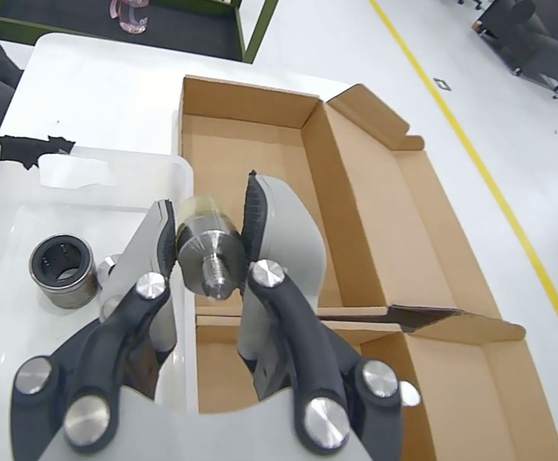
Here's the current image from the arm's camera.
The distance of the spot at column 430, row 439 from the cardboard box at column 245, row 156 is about 37.8 centimetres.
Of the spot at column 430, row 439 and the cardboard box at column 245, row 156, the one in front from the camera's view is the spot at column 430, row 439.
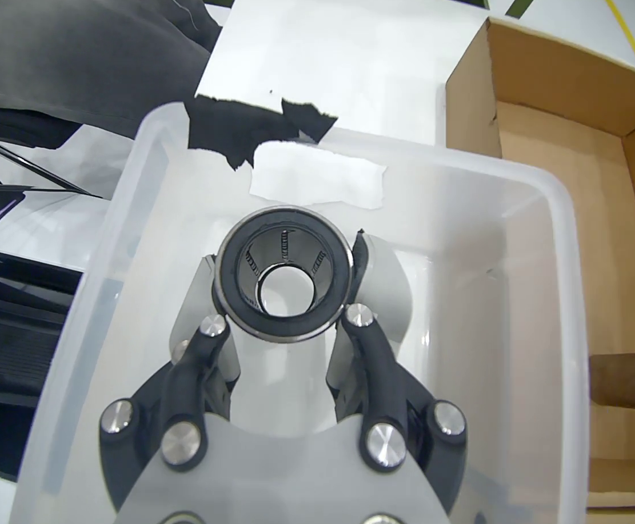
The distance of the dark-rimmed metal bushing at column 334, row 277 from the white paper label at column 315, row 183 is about 7.1 centimetres.
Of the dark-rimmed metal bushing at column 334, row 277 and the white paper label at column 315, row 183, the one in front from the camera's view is the dark-rimmed metal bushing.
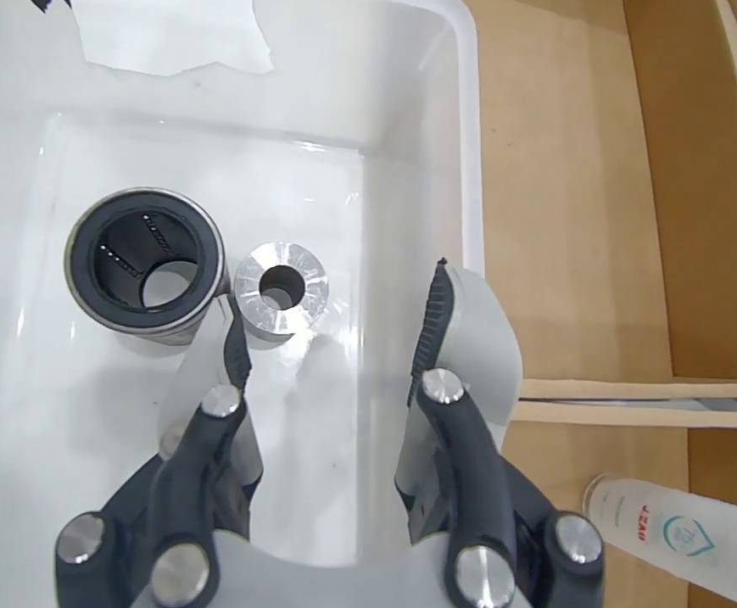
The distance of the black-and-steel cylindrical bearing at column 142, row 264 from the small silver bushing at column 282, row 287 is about 6.3 centimetres.
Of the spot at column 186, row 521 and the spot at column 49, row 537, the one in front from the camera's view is the spot at column 186, row 521.
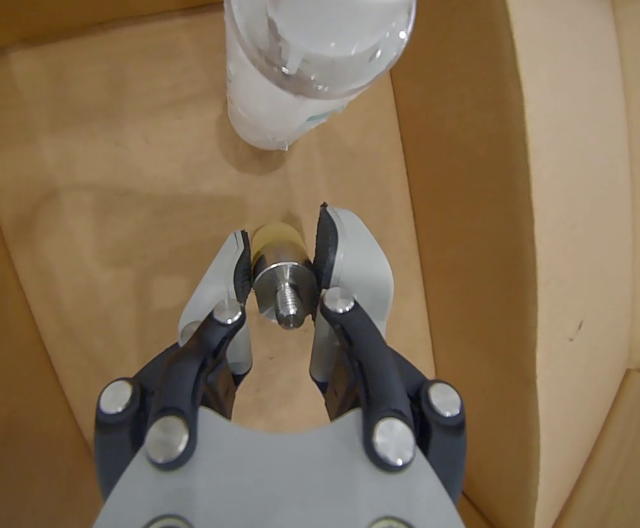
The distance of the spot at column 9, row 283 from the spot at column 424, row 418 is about 17.2 centimetres.
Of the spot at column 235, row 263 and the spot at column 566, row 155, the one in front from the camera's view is the spot at column 235, row 263.
